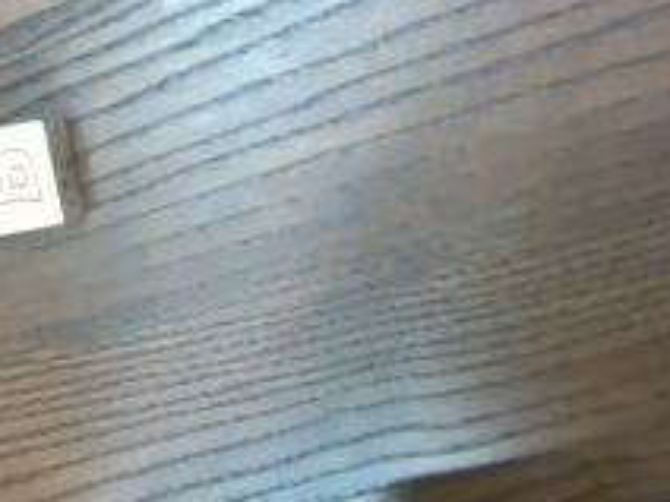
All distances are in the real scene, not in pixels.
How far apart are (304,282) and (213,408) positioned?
0.166ft

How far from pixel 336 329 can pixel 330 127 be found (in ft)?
0.202

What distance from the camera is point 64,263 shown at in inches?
12.54

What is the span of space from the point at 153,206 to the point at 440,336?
9.6 cm

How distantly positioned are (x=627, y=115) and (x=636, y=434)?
95 millimetres

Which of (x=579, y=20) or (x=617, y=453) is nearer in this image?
(x=579, y=20)

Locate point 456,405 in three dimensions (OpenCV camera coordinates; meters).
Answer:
(0.036, 0.048, 0.326)

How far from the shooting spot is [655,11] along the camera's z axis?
1.009 ft

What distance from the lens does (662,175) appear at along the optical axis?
31.5 centimetres

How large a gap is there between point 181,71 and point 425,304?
0.334ft

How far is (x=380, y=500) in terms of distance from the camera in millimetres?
332

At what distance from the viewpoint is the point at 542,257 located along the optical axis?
31.9 cm

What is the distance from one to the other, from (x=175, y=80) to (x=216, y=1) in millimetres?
26

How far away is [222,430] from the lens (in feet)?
1.076

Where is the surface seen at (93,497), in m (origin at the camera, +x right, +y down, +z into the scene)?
(-0.080, 0.082, 0.332)

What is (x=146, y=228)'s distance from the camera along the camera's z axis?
317 mm

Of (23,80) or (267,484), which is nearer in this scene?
(23,80)

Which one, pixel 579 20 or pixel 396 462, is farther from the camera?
pixel 396 462

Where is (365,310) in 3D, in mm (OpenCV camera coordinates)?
(8, 19, 321)

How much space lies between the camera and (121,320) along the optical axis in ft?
1.056

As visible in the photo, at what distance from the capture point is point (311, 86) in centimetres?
31.0
